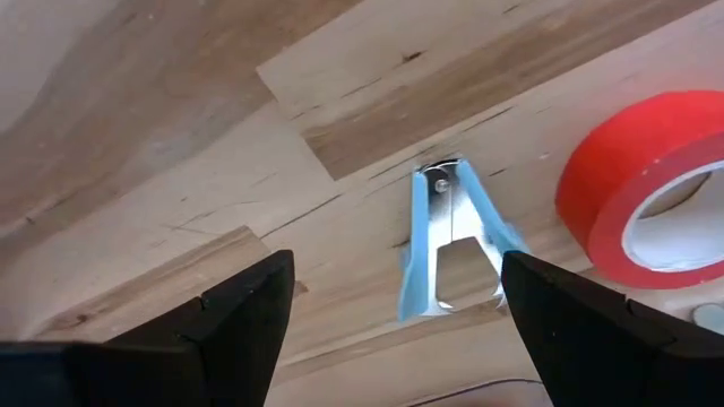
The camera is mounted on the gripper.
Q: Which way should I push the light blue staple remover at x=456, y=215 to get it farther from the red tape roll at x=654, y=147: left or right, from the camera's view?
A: left
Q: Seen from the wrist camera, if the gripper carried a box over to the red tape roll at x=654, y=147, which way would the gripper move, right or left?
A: right
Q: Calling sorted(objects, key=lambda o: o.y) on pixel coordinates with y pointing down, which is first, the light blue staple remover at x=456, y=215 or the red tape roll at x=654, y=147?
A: the red tape roll
